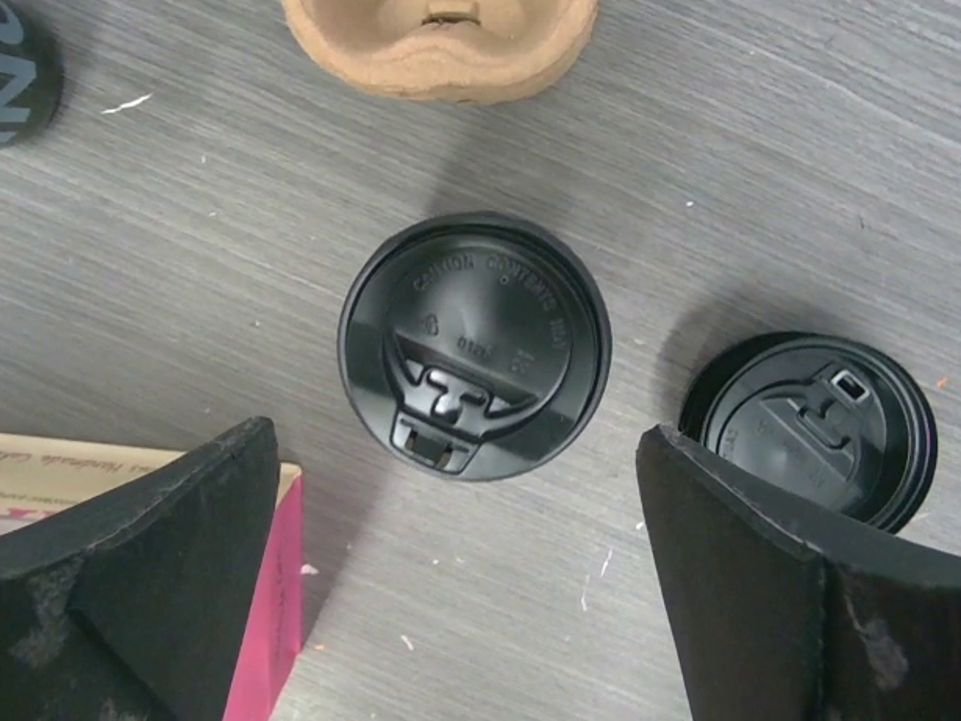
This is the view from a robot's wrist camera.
Not the length, the width: how wide is the black lid at column 475, row 330?
8.5 cm
Along the viewing direction, how far away is the black lid at column 475, row 330?
21.2 cm
